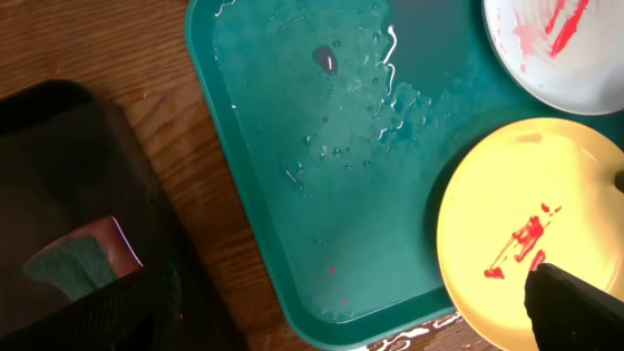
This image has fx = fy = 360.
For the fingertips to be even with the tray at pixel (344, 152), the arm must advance 185 mm.
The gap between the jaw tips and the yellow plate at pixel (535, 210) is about 259 mm.
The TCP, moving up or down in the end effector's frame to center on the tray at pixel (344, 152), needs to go 54 mm down.
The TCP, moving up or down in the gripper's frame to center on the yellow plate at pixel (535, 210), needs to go 105 mm down.
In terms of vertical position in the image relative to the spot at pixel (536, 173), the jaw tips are further down.
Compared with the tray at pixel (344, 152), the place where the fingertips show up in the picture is lower.
